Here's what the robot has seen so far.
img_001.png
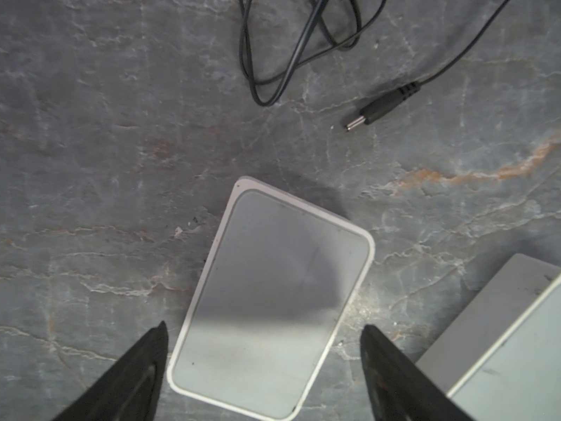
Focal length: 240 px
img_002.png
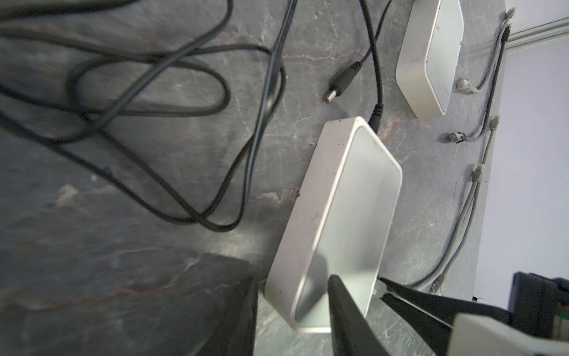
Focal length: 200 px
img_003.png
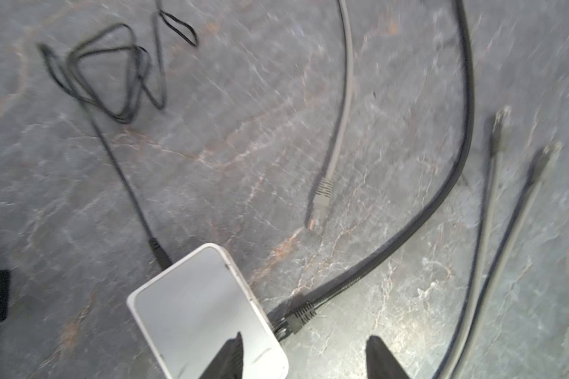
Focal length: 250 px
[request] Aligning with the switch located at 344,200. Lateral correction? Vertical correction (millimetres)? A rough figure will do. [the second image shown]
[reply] 30 millimetres to the right; 31 millimetres up
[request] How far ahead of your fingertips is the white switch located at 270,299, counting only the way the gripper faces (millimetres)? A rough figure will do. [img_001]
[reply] 20 millimetres
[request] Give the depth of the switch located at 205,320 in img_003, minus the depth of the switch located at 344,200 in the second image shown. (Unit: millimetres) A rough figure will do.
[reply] 65 millimetres
